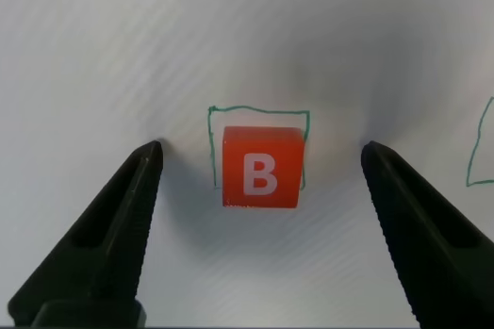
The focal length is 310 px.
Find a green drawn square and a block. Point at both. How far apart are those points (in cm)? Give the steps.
Green drawn square: pixel (213, 108), depth ≈ 12.0 cm
Block: pixel (263, 150), depth ≈ 11.1 cm
Gap across the image ≈ 2.5 cm
Depth gap = 12.0 - 11.1 = 0.9 cm
Straight-line distance = √(gap across the image² + depth gap²) = √(2.5² + 0.9²) = 2.7 cm
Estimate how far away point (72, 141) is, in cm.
12.6
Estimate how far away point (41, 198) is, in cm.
13.8
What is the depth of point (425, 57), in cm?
11.1
